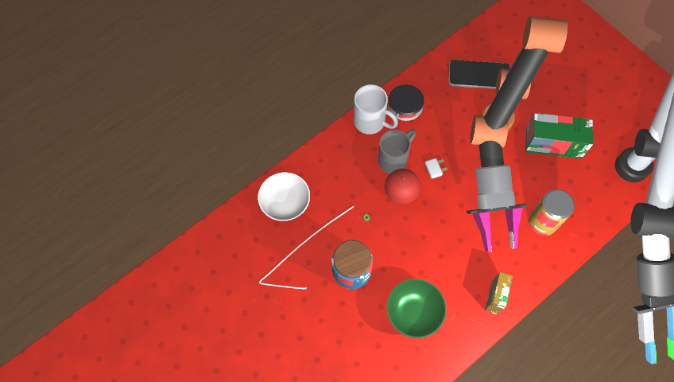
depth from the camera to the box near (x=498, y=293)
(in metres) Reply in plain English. The camera is 1.34 m from the box near (x=498, y=293).
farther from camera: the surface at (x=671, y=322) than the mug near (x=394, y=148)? no
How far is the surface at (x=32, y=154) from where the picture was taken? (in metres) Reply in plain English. Estimated at 2.59 m.
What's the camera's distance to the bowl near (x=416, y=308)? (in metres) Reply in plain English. 1.41 m, roughly.
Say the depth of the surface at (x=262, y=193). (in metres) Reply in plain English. Approximately 1.49 m.
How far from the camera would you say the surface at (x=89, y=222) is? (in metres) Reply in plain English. The depth is 2.48 m.
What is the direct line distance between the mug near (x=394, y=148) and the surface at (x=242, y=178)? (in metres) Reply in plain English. roughly 1.12 m
